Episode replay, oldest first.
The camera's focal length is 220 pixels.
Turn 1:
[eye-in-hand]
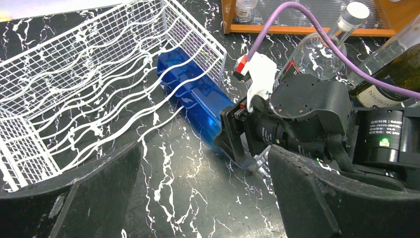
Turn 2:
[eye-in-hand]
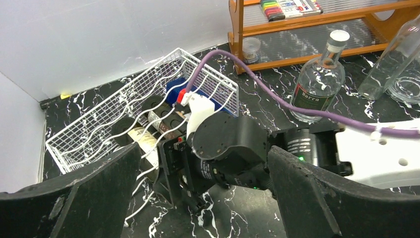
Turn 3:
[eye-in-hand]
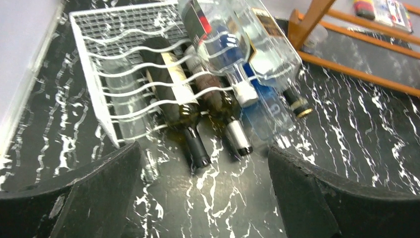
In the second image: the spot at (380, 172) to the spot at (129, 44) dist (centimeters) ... 69.7
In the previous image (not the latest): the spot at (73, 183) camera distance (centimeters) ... 7.7
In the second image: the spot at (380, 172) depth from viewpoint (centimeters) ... 19.0
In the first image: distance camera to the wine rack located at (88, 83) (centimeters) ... 49.1
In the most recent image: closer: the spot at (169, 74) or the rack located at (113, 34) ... spot at (169, 74)
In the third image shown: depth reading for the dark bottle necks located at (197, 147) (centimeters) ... 39.5
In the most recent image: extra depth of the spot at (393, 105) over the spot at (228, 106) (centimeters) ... 18.4
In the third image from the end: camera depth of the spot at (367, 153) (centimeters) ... 22.2
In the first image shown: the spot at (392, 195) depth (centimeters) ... 6.4
